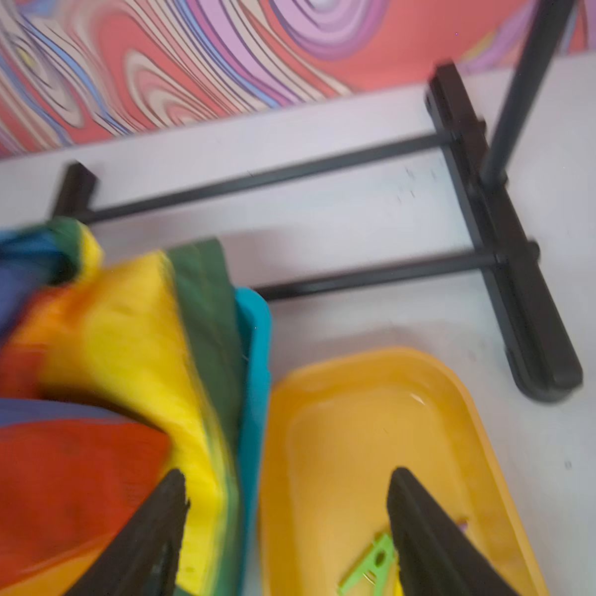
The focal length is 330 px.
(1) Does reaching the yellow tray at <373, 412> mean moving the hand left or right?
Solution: I'd say right.
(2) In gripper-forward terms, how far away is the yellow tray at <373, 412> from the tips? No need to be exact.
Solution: 7 inches from the fingertips.
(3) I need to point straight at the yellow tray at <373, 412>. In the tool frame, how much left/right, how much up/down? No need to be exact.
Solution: You'd move 3 inches to the right and 5 inches down.
